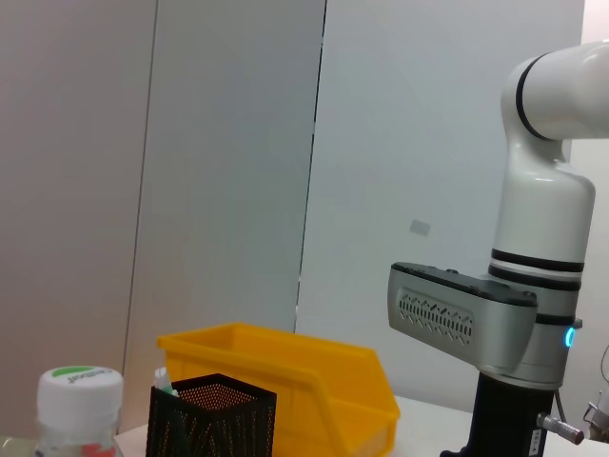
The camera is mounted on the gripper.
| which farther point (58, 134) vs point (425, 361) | Point (425, 361). |
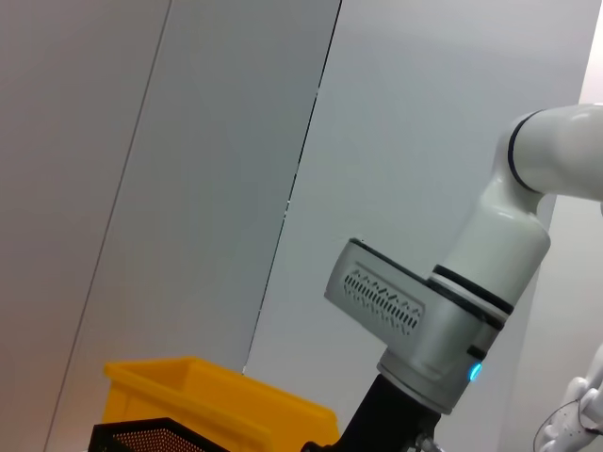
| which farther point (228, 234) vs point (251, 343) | Point (251, 343). |
